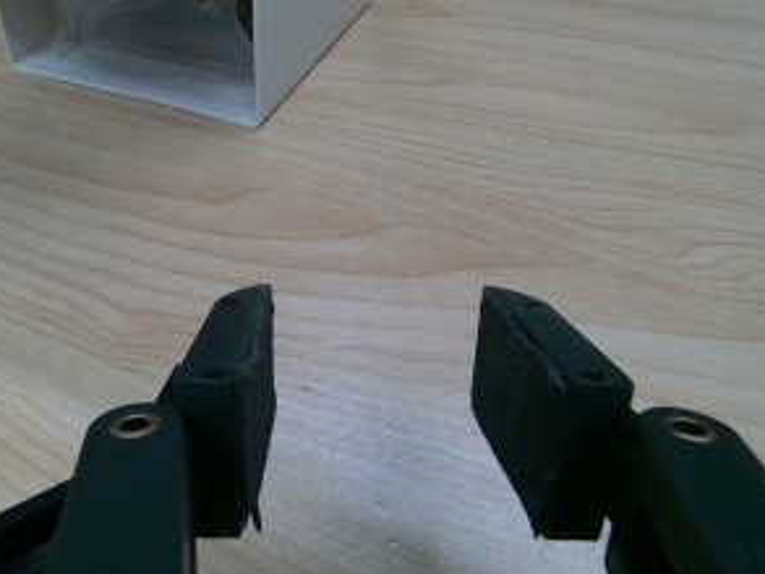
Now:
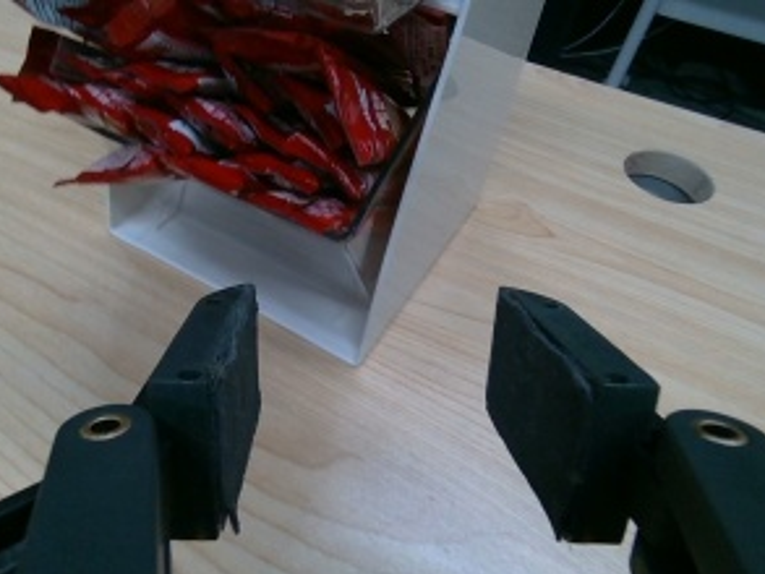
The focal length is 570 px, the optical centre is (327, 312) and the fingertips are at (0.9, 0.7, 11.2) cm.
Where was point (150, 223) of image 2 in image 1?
[51, 54]
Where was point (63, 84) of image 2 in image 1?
out of view
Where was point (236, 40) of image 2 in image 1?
out of view
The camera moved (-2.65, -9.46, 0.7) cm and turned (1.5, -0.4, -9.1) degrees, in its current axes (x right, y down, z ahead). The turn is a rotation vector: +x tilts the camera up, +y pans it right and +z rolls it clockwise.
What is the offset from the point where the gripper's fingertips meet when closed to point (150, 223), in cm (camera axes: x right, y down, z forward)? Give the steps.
Same point in image 1: (51, 54)
Lens distortion: small
Without the rotation = (51, 54) rotated by (-1.5, 0.4, 9.1) degrees = (102, 33)
Shift in y = 33 - 223 = -190 px
Pixels from centre = 33 - 312 = -279 px
Depth = (focal length * move down - pixels from centre * move ahead) / shift = (570 * (-9.46) - (-279) * 0.7) / (-190) = (-5392.2 - (-195.3)) / (-190) = -5196.9 / (-190) = 27.4 cm
Right of the camera = (x - centre x) * depth / focal length = (150 - 327) * 27.4 / 570 = -8.5 cm
Down from the camera = (y - centre y) * depth / focal length = (223 - 312) * 27.4 / 570 = -4.3 cm
Offset = (right, down, depth) - fingertips = (-8.5, -4.3, 27.4) - (0.9, 0.7, 11.2) = (-9.4, -5.0, 16.2) cm
Is that point where the fingertips would close? no
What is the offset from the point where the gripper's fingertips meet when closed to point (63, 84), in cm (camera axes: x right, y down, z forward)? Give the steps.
Same point in image 1: out of view, so can't triangulate
Depth ≈ 17.6 cm
Right of the camera = (x - centre x) * depth / focal length = (63 - 327) * 17.6 / 570 = -8.2 cm
Down from the camera = (y - centre y) * depth / focal length = (84 - 312) * 17.6 / 570 = -7.0 cm
Offset = (right, down, depth) - fingertips = (-8.2, -7.0, 17.6) - (0.9, 0.7, 11.2) = (-9.1, -7.7, 6.4) cm
Is that point where the fingertips would close? no
